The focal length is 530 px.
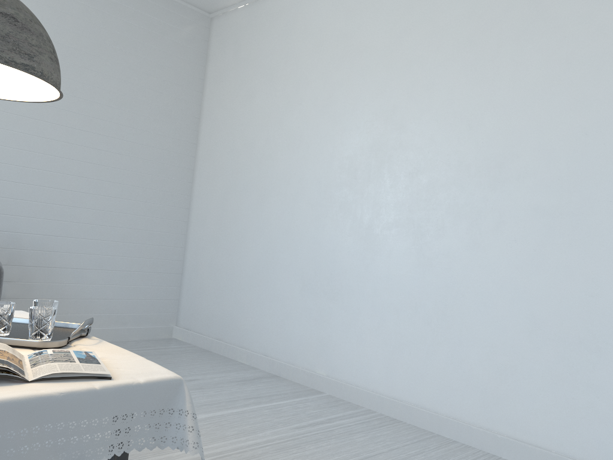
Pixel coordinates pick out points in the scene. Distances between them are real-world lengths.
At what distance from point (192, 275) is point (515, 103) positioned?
12.4ft

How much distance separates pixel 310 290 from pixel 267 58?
7.80 feet

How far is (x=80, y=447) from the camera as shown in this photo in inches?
55.4

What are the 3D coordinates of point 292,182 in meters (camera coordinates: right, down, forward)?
(-0.13, -0.52, 4.87)

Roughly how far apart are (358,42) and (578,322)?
2.79m

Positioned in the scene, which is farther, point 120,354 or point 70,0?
point 70,0

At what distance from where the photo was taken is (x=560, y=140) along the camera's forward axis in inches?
128

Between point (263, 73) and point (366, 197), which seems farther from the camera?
point (263, 73)

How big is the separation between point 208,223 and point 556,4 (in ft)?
12.5

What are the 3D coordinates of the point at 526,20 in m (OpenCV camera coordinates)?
(1.44, -1.43, 3.46)

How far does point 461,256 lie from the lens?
3.63m

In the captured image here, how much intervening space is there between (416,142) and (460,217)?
69cm

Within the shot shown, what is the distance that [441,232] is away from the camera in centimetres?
376

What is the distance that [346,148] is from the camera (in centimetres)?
445

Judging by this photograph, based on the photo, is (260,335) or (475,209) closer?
(475,209)

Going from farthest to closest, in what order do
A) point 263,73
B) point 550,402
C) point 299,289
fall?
1. point 263,73
2. point 299,289
3. point 550,402

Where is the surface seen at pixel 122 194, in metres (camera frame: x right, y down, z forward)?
(-1.89, -0.46, 5.44)

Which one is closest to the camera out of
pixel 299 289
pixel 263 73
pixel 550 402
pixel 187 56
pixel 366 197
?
pixel 550 402

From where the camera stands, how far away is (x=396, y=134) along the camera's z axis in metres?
4.10

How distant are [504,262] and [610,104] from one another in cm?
110

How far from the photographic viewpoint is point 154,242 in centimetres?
574

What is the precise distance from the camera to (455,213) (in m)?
3.69

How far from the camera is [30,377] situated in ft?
4.78
